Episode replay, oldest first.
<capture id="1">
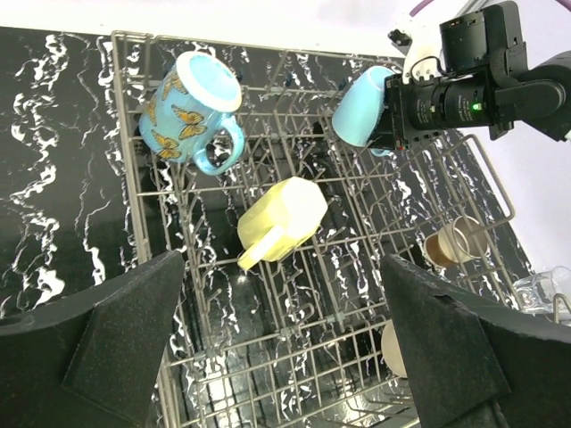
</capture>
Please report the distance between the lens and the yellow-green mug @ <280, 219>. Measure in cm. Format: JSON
{"answer_cm": 40.1}
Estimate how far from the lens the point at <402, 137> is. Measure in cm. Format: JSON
{"answer_cm": 46.4}
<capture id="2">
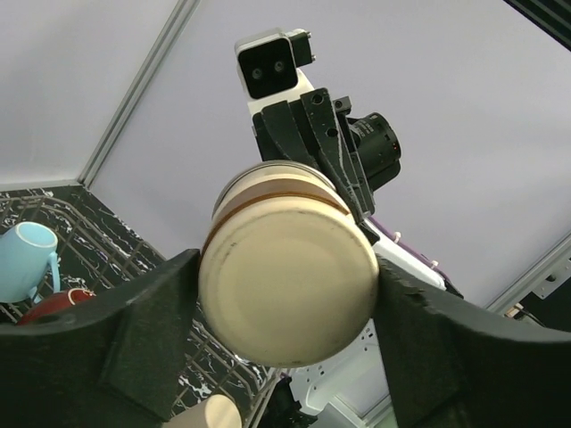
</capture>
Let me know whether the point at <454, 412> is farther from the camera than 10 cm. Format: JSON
{"answer": false}
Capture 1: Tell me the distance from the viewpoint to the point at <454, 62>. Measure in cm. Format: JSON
{"answer_cm": 37.5}
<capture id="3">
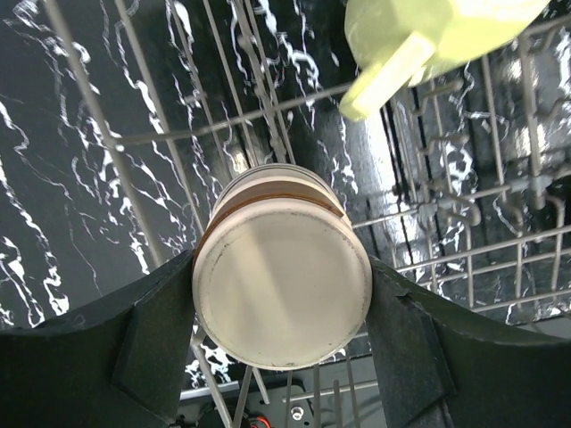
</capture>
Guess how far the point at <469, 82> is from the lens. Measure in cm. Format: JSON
{"answer_cm": 28.6}
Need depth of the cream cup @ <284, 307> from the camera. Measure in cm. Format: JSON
{"answer_cm": 12.8}
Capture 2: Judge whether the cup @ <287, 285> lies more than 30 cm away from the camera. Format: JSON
{"answer": false}
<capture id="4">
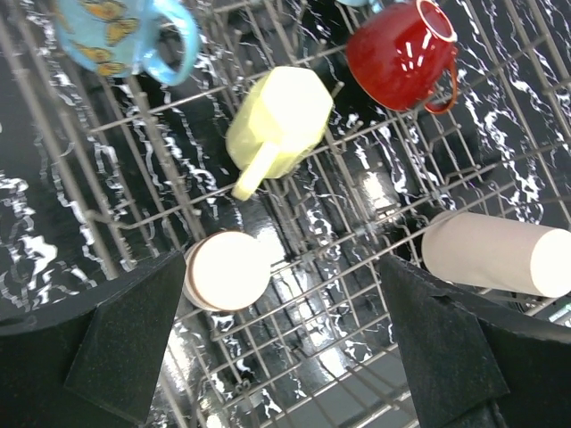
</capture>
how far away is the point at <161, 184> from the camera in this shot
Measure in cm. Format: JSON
{"answer_cm": 41.0}
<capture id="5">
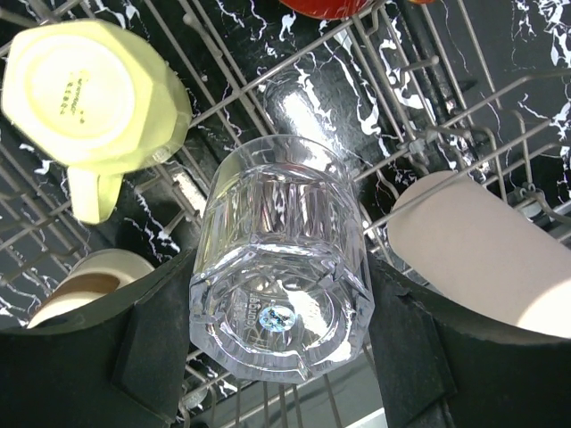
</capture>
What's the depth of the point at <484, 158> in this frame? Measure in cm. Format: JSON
{"answer_cm": 25.1}
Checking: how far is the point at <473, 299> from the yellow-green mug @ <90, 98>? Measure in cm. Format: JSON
{"answer_cm": 23.0}
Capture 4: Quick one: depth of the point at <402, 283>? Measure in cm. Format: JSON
{"answer_cm": 12.5}
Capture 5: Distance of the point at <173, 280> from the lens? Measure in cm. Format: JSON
{"answer_cm": 11.3}
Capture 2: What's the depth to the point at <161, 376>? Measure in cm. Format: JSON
{"answer_cm": 10.5}
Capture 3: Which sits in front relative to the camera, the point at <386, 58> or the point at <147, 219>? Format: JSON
{"answer": "point at <386, 58>"}
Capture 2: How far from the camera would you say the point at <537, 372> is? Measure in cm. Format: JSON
{"answer_cm": 5.0}
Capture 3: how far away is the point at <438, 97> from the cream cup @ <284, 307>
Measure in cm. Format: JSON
{"answer_cm": 24.7}
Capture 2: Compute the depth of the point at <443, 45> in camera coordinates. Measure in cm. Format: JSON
{"answer_cm": 74.2}
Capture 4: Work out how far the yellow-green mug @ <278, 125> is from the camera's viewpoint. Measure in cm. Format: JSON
{"answer_cm": 28.5}
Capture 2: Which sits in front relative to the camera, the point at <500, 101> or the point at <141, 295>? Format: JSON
{"answer": "point at <141, 295>"}
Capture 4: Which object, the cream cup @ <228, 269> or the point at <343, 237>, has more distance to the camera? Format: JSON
{"answer": "point at <343, 237>"}
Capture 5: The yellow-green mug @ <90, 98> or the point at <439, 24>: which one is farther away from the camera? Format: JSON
{"answer": "point at <439, 24>"}
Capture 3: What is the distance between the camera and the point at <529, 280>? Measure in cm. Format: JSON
{"answer_cm": 32.9}
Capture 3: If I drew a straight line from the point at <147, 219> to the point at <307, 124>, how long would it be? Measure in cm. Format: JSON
{"answer_cm": 18.4}
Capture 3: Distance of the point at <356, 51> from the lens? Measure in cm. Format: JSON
{"answer_cm": 23.2}
